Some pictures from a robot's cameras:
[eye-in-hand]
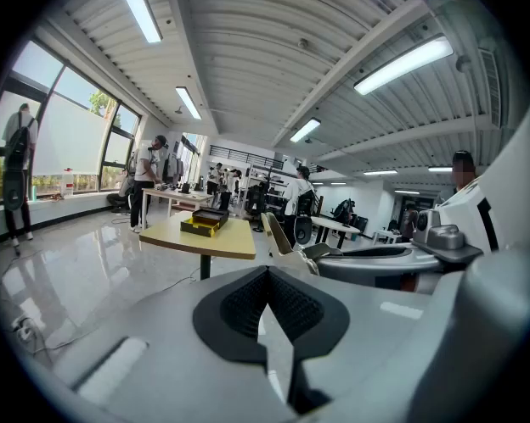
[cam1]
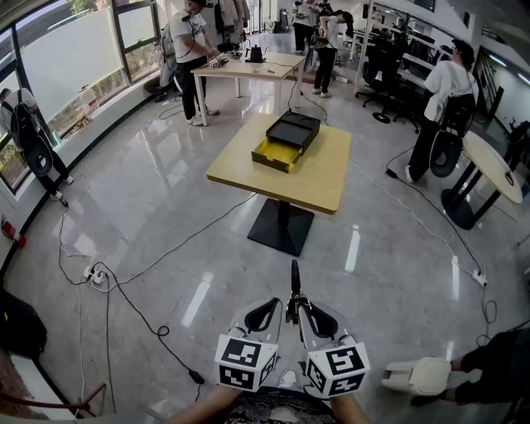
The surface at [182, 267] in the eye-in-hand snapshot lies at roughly 2.50 m from the camera.
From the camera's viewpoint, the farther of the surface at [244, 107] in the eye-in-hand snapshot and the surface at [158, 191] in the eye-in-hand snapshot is the surface at [244, 107] in the eye-in-hand snapshot.
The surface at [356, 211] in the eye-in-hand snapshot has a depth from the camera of 10.99 m.
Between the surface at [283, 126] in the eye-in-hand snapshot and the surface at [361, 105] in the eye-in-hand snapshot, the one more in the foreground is the surface at [361, 105] in the eye-in-hand snapshot.
